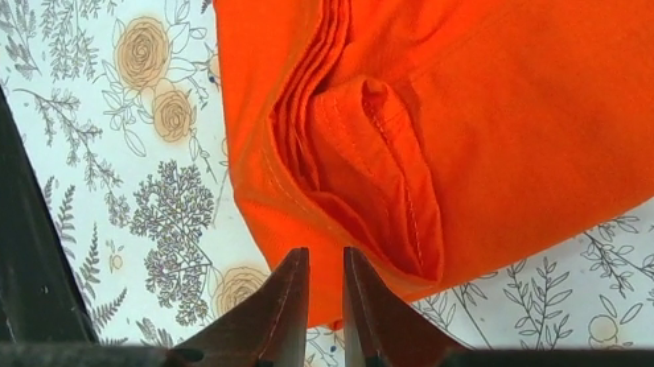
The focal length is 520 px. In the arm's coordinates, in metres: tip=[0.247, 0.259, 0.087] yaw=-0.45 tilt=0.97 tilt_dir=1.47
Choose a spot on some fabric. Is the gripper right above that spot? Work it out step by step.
Fabric: pixel (444, 87)
Spot straight below the gripper: (383, 247)
Error right in the image ≈ 0.022 m
Error up in the image ≈ 0.058 m
Image right, in the arm's axes = (cos(yaw), sin(yaw)) = (cos(-0.45), sin(-0.45)) = (0.900, -0.435)
Image up, in the arm's axes = (-sin(yaw), cos(yaw)) = (0.435, 0.900)
Move = error right × image right + error up × image up = 0.022 × (0.900, -0.435) + 0.058 × (0.435, 0.900) = (0.045, 0.043) m
Goal = tip + move = (0.247, 0.259) + (0.045, 0.043) = (0.292, 0.302) m
Length of the move = √(0.045² + 0.043²) = 0.062 m
Lined up (within 0.02 m)? 0.062 ≥ 0.02, so no
